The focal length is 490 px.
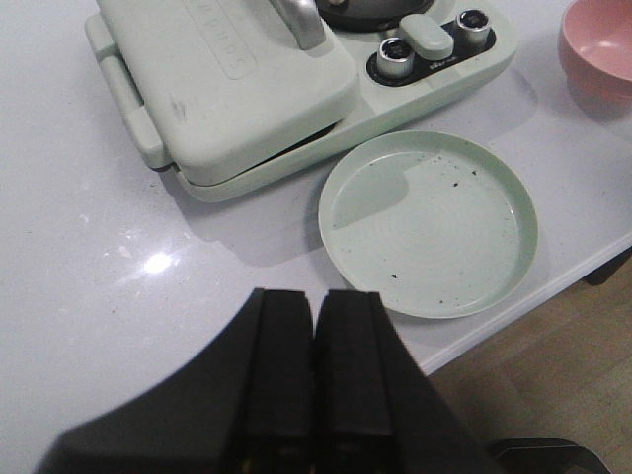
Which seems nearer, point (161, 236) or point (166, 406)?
point (166, 406)

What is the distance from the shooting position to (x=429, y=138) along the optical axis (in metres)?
0.469

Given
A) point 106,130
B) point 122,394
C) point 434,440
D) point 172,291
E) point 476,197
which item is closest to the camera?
point 434,440

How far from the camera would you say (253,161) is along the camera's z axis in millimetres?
386

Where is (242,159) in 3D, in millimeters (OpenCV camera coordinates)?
(-58, -45, 378)

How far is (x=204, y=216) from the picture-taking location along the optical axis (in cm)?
44.9

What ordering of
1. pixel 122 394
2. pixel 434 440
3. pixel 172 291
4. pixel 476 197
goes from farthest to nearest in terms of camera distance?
1. pixel 476 197
2. pixel 172 291
3. pixel 122 394
4. pixel 434 440

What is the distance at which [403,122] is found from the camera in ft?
1.510

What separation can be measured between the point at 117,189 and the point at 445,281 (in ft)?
1.030

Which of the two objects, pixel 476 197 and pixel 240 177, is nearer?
pixel 240 177

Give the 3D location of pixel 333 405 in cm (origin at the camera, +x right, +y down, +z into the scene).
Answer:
(0.3, 2.9, 7.6)

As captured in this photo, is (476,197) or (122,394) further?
(476,197)

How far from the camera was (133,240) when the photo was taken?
0.439 meters

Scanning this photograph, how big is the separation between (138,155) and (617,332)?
1.192 meters

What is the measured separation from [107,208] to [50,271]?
0.072 metres

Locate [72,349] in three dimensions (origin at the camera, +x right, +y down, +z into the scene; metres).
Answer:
(-0.194, 0.105, 0.390)

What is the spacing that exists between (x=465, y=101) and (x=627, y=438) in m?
0.972

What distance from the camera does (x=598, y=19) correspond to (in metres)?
0.503

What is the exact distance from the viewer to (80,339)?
394 mm

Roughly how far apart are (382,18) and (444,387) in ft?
3.003

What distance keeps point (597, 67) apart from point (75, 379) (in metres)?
0.524

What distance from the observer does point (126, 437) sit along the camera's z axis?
0.063 m

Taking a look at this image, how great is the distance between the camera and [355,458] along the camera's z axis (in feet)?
0.233
